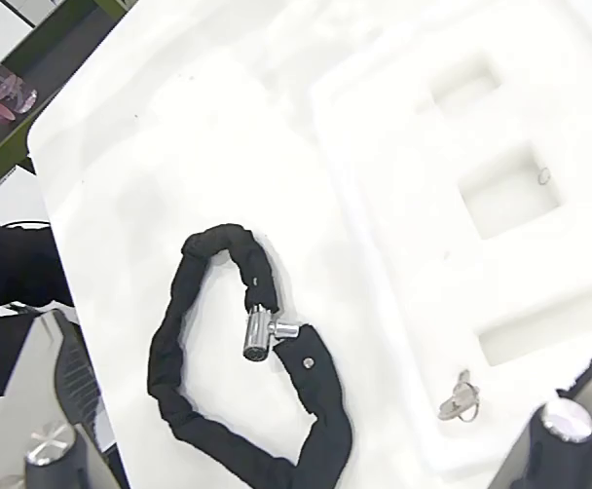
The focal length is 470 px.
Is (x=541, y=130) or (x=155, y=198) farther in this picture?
(x=155, y=198)

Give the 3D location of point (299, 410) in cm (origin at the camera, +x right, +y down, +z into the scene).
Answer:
(0.1, 12.4, 33.8)

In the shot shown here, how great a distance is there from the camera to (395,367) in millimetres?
312

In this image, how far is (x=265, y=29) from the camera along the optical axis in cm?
51.8

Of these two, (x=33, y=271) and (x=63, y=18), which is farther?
(x=63, y=18)

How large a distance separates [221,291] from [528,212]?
26.0 centimetres

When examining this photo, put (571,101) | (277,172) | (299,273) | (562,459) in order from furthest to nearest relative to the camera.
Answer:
(277,172), (299,273), (571,101), (562,459)

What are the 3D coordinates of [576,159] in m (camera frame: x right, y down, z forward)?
(0.167, -0.052, 0.267)

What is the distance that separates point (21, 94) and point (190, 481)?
1.130 m

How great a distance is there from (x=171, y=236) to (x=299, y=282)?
166 mm

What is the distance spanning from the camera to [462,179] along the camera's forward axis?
0.983 ft

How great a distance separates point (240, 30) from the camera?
540 millimetres

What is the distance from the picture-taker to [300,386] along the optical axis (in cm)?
32.7

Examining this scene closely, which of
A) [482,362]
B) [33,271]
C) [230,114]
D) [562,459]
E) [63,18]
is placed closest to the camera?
[562,459]

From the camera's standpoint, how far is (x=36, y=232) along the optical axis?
2.806ft

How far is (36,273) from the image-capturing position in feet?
2.697

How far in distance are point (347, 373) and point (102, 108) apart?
50.3 cm

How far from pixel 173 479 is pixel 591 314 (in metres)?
0.335

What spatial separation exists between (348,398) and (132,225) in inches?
12.40

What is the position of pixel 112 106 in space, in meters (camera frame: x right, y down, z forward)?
(-0.238, -0.177, 0.627)

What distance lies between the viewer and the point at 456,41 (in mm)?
380

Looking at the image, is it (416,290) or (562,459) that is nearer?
(562,459)

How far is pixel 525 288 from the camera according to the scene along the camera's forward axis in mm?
256
